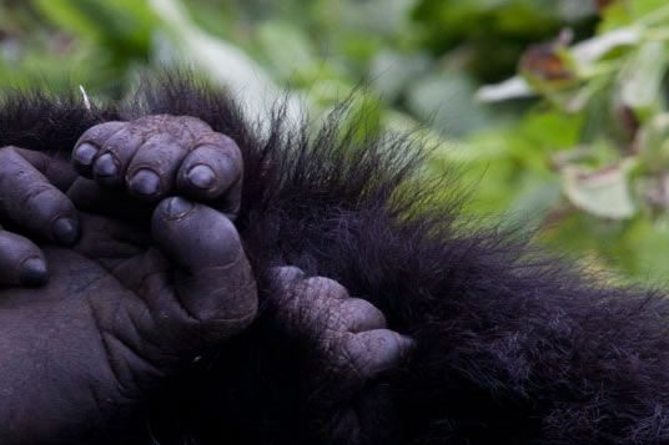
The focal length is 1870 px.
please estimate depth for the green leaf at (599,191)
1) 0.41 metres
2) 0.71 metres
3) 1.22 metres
3
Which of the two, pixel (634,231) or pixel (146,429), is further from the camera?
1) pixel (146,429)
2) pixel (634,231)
2
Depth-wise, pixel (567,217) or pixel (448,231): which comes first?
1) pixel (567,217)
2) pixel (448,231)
2
